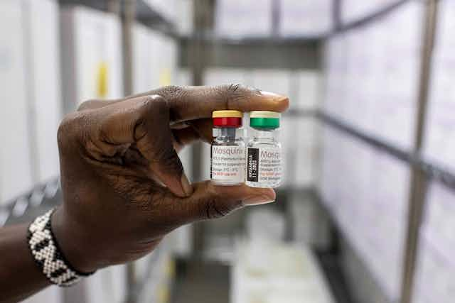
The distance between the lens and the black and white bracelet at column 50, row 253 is 345mm.
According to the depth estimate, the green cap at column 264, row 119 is 313mm from the camera.
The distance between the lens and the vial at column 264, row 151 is 313mm.
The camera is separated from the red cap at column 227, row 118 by 313mm.
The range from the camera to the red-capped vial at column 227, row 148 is 313mm.
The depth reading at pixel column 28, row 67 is 397mm.
